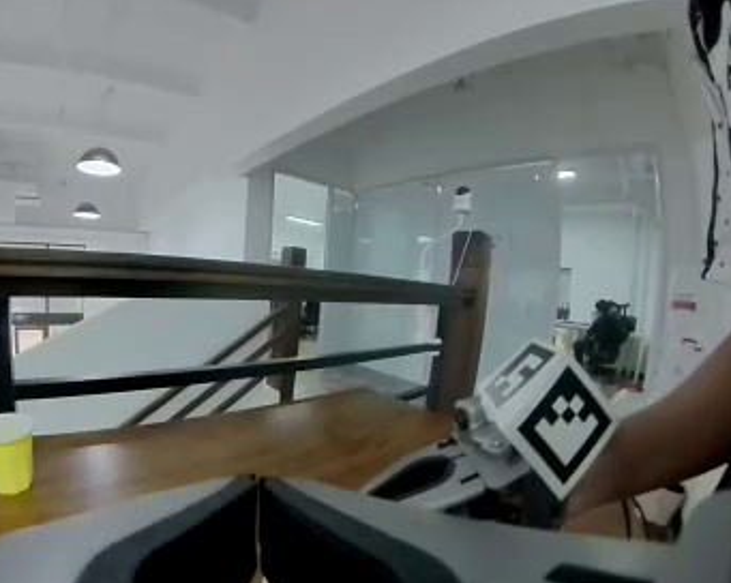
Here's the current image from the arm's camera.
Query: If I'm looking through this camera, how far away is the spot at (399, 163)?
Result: 385.5 cm.
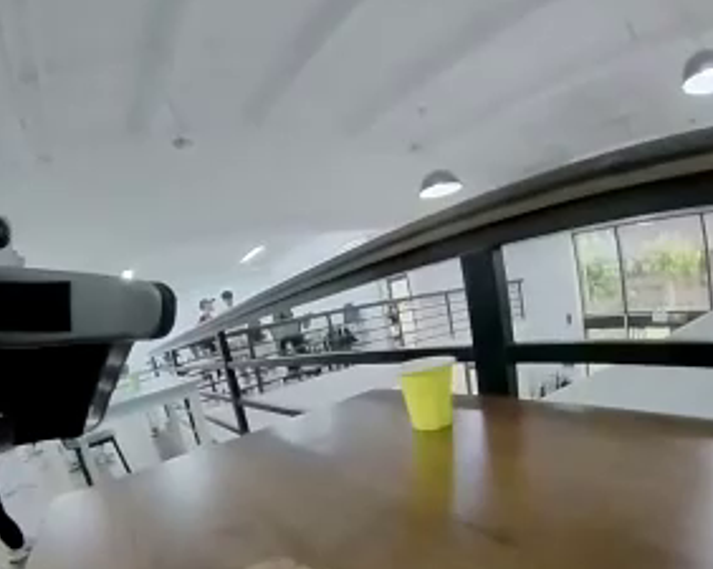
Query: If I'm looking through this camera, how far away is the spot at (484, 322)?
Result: 64.1 cm.
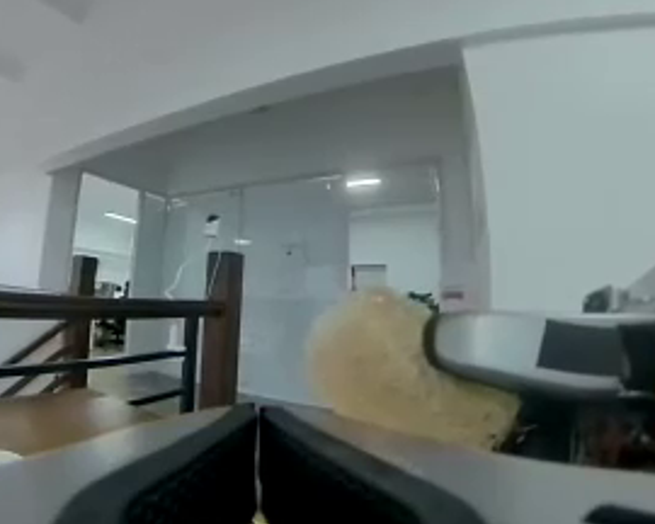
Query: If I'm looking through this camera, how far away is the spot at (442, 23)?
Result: 148.8 cm.
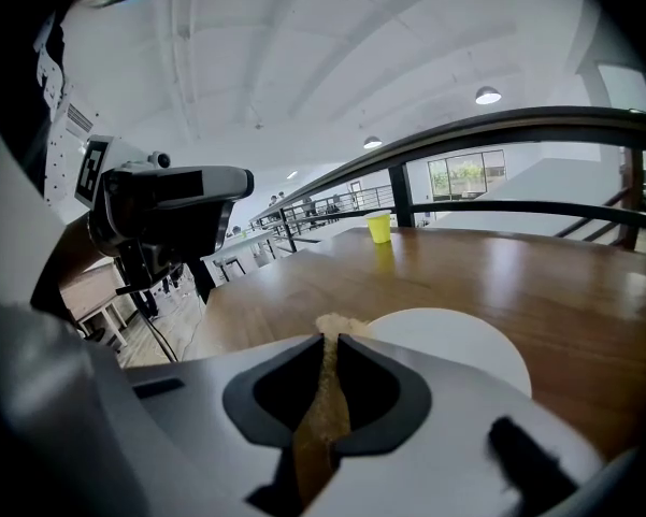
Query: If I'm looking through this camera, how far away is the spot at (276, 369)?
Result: 6.4 cm.
